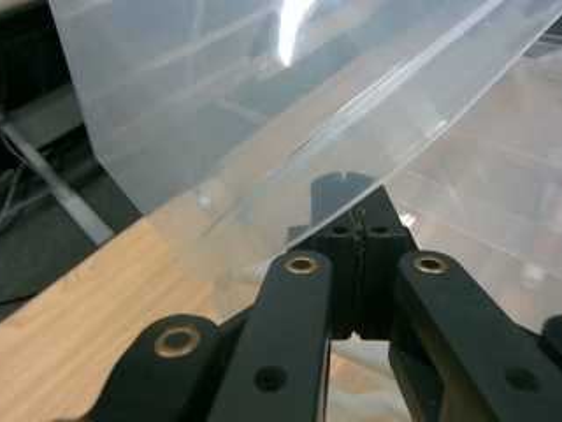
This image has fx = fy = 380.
depth gap the spot at (108,211) vs the spot at (452,218)	118.9 cm
nearer the camera, the spot at (34,208) or the spot at (538,78)	the spot at (538,78)
the spot at (376,322)/the spot at (23,211) farther from lens	the spot at (23,211)
sensor-to-spot at (534,102) distance	42.7 cm
